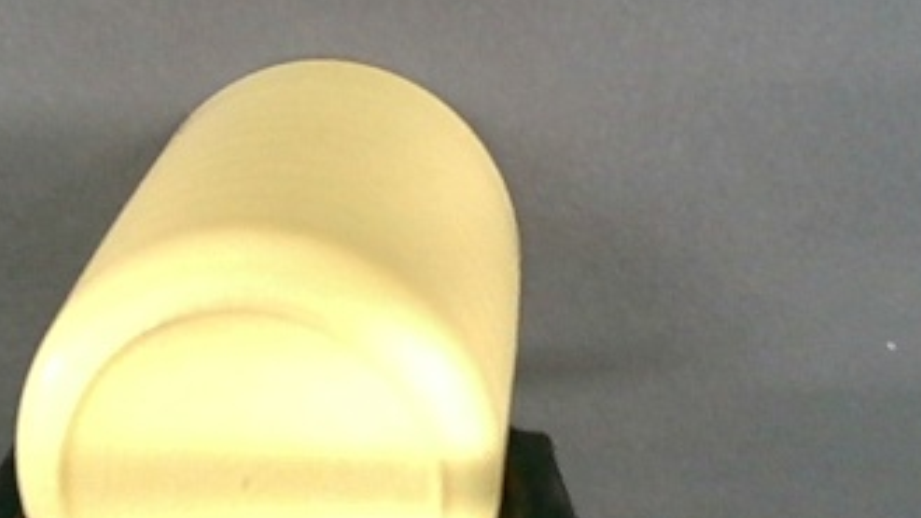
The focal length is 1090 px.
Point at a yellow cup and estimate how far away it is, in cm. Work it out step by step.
Position in the image: (264, 407)
Edge pixels: (93, 260), (497, 502)
Size in pixels = sqrt((497 - 93)^2 + (502 - 260)^2) = 471 px
Real size ≈ 5.6 cm
Distance from the camera = focal length * real size / size in pixels = 1090 * 5.6 / 471 = 13.0 cm
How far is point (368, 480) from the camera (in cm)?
12.4
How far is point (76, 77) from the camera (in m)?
0.200
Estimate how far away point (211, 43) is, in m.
0.199
